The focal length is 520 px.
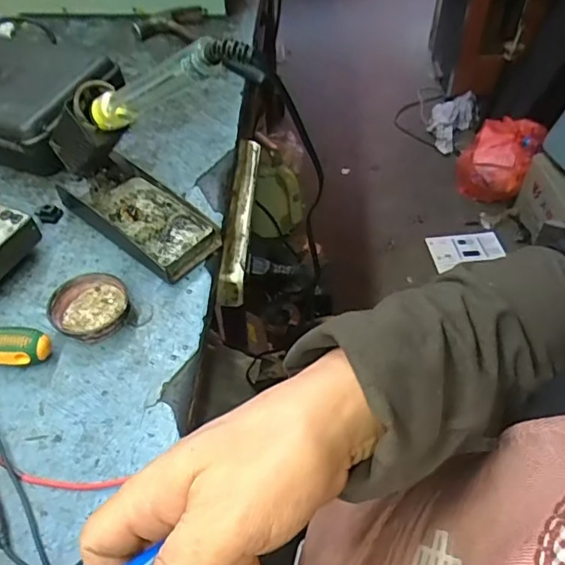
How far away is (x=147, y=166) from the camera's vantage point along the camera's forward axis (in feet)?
1.86

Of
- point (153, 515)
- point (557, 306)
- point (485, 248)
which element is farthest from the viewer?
point (485, 248)

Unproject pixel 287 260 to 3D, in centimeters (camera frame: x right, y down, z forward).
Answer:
(1.5, -6.9, 161.5)

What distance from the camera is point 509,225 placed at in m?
1.66

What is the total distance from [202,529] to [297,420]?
0.195 feet

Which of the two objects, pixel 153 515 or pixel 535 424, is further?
pixel 535 424

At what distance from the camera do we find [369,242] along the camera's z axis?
1612 mm

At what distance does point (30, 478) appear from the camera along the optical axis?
351mm

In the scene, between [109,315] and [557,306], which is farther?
[109,315]

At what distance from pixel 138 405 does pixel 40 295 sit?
148 mm

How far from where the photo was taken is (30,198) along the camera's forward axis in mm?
532

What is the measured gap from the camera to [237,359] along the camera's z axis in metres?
1.02

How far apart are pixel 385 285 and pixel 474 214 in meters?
0.46

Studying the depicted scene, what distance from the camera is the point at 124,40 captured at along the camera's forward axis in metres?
0.76

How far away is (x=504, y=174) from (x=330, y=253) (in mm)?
638

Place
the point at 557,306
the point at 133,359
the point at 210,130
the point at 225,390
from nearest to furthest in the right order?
1. the point at 557,306
2. the point at 133,359
3. the point at 210,130
4. the point at 225,390

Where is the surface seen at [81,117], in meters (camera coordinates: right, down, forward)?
(-0.157, -0.129, 0.404)

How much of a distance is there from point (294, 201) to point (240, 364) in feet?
2.17

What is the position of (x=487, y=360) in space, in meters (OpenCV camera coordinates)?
(0.115, 0.044, 0.289)

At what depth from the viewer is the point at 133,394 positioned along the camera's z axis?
0.39 meters

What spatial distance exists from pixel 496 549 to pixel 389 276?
128.3cm

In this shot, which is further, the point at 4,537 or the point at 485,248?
the point at 485,248

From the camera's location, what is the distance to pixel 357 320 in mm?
276
